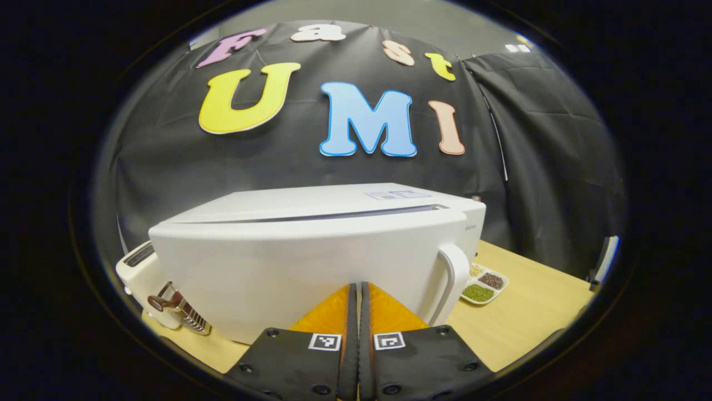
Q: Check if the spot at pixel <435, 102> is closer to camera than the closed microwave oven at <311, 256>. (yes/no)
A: no
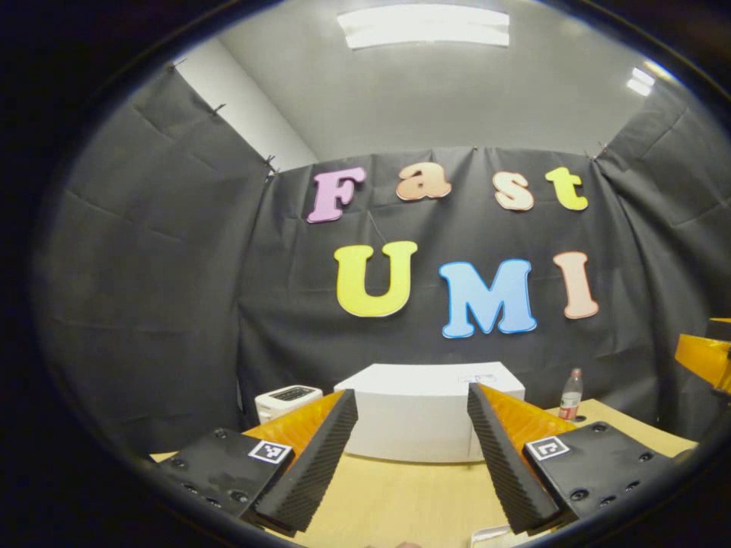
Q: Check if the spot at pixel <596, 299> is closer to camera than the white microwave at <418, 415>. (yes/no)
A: no
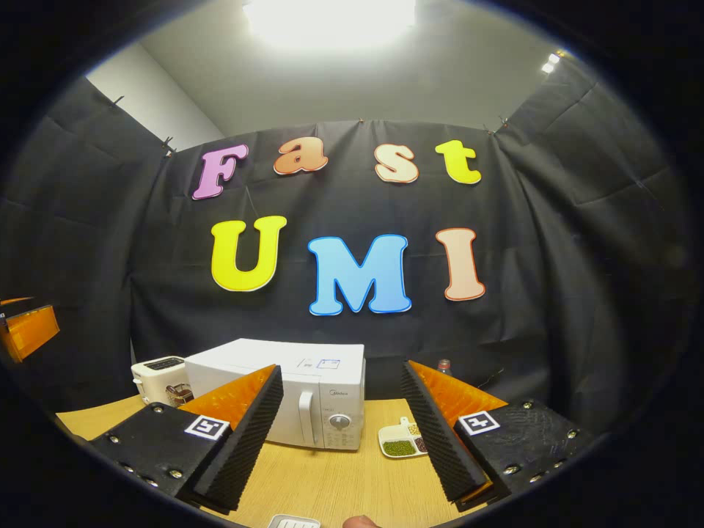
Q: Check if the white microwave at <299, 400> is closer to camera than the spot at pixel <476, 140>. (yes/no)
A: yes
